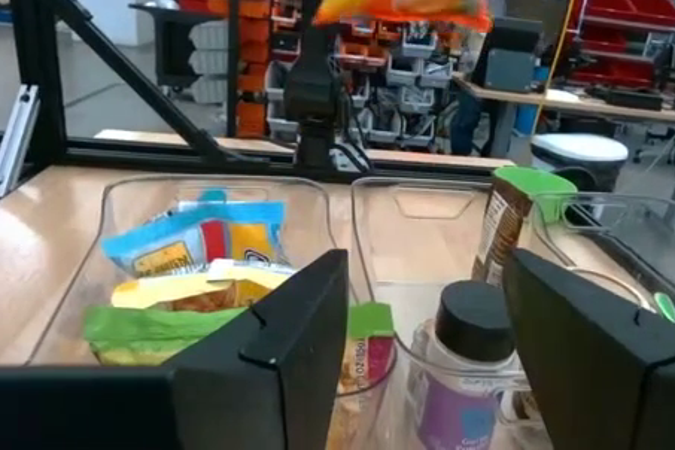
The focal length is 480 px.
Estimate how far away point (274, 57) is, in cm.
255.7
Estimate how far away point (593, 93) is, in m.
2.523
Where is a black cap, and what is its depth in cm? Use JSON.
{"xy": [473, 322], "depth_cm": 24.4}
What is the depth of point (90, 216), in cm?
53.7
